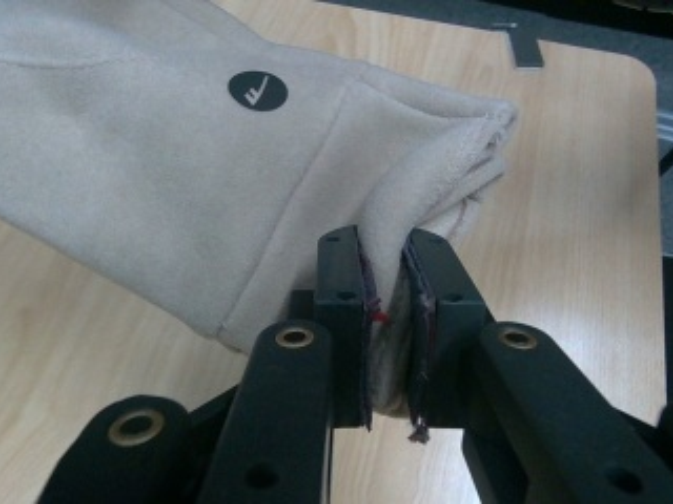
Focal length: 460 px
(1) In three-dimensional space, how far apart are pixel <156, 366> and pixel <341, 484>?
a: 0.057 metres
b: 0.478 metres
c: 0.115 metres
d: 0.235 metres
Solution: c
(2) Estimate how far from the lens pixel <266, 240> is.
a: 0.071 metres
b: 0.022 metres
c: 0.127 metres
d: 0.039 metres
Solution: c
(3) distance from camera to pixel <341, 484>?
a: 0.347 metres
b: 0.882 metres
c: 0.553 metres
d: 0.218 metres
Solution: d
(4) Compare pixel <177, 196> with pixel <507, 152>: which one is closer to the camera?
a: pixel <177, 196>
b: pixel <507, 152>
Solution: a
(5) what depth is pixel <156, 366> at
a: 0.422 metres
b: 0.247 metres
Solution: b
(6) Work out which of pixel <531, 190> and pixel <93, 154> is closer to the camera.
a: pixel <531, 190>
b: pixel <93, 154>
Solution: b
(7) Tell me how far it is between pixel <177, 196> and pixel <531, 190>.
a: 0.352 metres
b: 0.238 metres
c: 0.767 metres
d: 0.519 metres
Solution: b
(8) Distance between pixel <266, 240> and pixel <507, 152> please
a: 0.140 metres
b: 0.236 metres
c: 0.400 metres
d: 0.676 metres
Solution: b
